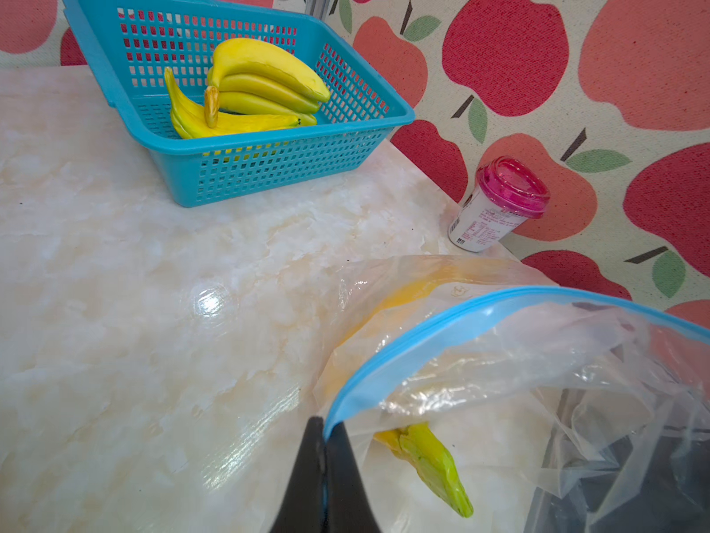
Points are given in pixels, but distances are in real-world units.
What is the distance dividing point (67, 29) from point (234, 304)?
43.3 cm

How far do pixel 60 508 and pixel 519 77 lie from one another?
0.66 meters

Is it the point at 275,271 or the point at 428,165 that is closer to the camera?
the point at 275,271

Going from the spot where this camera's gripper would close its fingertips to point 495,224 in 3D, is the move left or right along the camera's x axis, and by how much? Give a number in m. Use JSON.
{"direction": "right", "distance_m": 0.198}

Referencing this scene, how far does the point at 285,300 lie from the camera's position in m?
0.30

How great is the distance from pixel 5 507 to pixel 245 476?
0.14m

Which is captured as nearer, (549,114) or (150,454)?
(150,454)

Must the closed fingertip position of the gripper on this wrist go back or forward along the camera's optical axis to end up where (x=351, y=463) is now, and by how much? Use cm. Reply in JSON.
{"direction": "back", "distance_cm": 2.1}

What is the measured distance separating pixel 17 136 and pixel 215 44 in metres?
0.26

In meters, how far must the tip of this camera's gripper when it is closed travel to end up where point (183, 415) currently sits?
0.18

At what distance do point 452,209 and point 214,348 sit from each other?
16.83 inches

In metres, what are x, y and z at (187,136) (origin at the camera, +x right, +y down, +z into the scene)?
(-0.198, -0.144, 0.330)

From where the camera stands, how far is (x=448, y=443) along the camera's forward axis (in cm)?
29.6

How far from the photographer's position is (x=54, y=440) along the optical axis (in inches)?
7.05

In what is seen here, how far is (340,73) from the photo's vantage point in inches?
18.73

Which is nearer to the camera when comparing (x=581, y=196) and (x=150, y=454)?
(x=150, y=454)

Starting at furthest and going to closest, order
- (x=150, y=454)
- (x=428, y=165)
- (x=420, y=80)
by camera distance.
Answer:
(x=428, y=165) > (x=420, y=80) > (x=150, y=454)

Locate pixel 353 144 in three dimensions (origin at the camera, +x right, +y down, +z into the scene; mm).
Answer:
(-4, -152, 395)

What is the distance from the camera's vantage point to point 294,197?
1.281 ft

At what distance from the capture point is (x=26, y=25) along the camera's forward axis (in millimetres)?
326

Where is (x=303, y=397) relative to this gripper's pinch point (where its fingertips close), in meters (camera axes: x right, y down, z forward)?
(-0.037, 0.059, 0.166)

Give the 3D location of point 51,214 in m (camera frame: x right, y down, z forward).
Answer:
(-0.284, -0.046, 0.250)

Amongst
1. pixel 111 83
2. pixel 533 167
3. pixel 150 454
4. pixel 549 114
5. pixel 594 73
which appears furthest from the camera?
pixel 533 167

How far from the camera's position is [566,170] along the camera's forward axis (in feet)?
1.59

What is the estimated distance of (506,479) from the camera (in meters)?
0.30

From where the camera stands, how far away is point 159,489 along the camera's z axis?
0.19 metres

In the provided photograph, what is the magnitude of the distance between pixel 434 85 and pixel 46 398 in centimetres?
64.0
